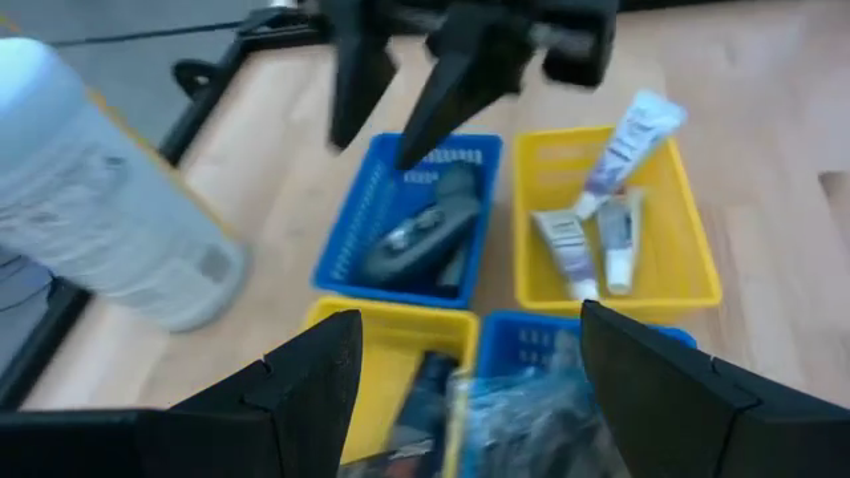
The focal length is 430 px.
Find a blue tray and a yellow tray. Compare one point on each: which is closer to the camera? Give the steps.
Blue tray: at (391, 193), depth ≈ 38.5 cm
Yellow tray: at (678, 283), depth ≈ 27.9 cm
Comparison: 27.9 < 38.5
Closer to the camera: yellow tray
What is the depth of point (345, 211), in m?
0.327
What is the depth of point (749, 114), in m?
0.376
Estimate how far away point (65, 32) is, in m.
2.739
